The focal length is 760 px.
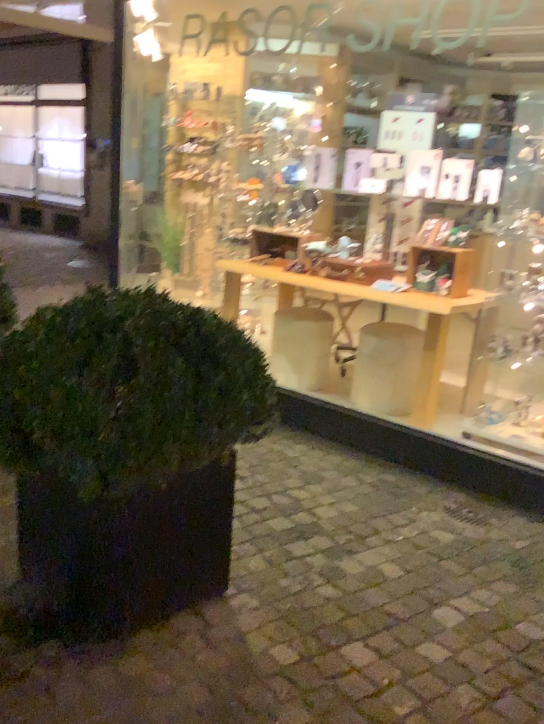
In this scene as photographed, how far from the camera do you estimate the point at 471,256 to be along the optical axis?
4158 millimetres

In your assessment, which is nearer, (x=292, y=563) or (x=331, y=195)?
(x=292, y=563)

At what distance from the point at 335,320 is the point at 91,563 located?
2889 mm

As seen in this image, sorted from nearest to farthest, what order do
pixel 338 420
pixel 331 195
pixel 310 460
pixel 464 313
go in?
pixel 310 460, pixel 338 420, pixel 464 313, pixel 331 195

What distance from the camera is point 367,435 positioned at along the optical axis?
12.4 feet

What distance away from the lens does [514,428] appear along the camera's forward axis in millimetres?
4151

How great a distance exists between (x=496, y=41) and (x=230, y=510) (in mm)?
2207

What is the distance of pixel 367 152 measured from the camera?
4731 mm

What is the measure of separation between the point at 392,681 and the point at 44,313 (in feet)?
4.61

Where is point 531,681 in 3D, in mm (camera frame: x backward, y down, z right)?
(-2089, 888, 720)

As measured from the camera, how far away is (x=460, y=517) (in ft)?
10.2

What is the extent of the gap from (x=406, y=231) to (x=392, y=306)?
1.70 feet

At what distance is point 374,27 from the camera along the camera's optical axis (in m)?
3.51

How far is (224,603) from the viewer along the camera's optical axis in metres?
2.38

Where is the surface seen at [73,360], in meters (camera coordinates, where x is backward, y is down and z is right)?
(-1.95, 0.00, -0.52)

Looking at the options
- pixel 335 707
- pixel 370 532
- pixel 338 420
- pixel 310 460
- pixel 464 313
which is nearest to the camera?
pixel 335 707

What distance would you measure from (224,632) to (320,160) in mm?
3325

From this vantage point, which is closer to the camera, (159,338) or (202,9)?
(159,338)

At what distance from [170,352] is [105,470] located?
1.15 feet

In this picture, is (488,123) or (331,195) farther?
(331,195)

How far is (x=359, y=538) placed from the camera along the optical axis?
2.86 meters

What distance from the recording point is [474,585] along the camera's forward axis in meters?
2.58

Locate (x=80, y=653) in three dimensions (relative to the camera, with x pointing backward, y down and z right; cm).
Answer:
(-208, 82, -54)
